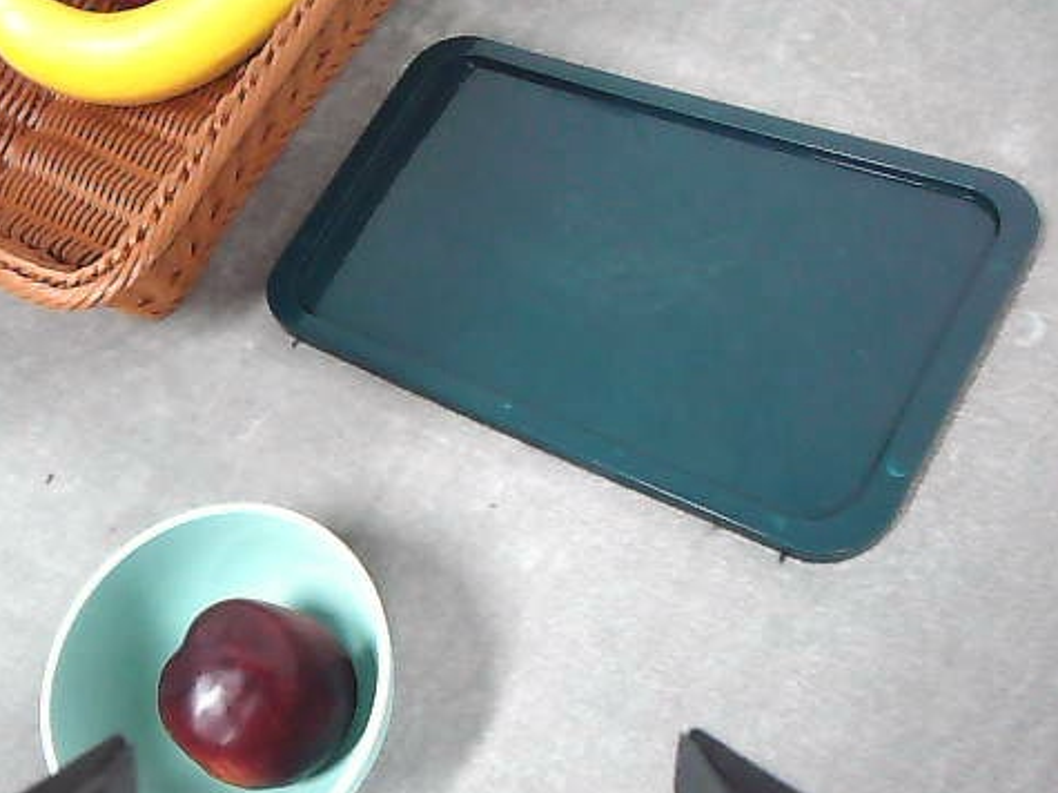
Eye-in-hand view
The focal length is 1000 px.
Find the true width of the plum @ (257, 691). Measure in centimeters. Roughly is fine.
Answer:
6 centimeters
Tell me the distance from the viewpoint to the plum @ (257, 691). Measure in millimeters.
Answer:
311 millimeters
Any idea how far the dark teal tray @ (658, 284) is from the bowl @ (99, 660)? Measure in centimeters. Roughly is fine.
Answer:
25 centimeters
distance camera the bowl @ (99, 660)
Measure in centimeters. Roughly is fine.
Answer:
34 centimeters
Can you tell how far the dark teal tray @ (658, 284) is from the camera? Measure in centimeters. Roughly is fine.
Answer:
39 centimeters
